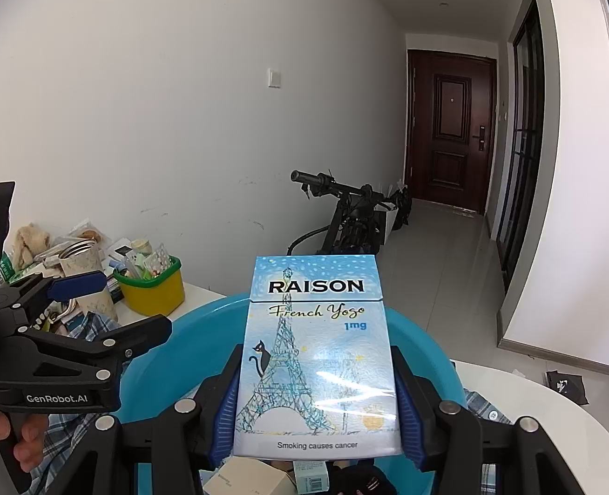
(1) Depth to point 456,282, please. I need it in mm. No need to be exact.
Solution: Looks like 1952 mm.
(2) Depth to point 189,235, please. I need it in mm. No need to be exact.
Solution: Looks like 967 mm.
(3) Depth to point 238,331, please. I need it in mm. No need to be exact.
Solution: Looks like 366 mm.
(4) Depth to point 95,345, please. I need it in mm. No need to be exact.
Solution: Looks like 108 mm.
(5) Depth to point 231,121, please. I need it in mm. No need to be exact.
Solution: Looks like 1016 mm.
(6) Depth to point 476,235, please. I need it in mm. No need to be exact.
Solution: Looks like 2794 mm.
